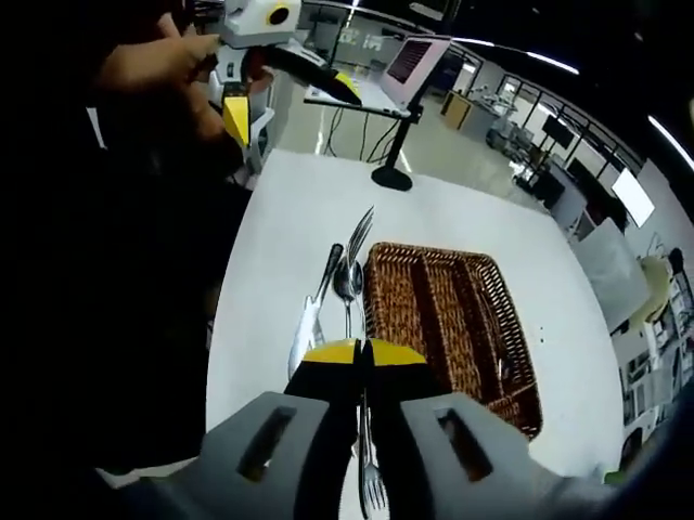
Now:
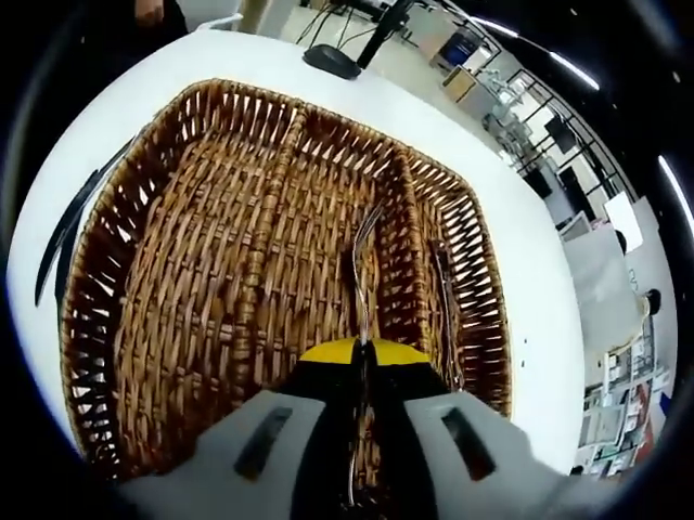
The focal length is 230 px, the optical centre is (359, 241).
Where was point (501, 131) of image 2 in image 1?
[505, 143]
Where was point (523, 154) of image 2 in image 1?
[530, 158]
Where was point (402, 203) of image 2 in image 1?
[467, 280]
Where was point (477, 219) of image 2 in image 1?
[498, 274]
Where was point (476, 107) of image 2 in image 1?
[477, 130]
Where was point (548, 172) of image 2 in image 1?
[557, 170]
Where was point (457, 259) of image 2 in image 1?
[492, 295]
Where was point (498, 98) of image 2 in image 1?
[493, 111]
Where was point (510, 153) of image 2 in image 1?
[518, 162]
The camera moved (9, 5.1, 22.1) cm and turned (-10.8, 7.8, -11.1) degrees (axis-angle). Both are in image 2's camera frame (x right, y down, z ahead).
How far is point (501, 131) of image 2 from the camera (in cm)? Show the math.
Match in image 1: (505, 143)
Lens distortion: too large to triangulate
Depth ≈ 417.7 cm
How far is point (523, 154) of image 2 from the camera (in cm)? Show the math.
Match in image 1: (530, 158)
Lens distortion: too large to triangulate
Depth ≈ 385.3 cm
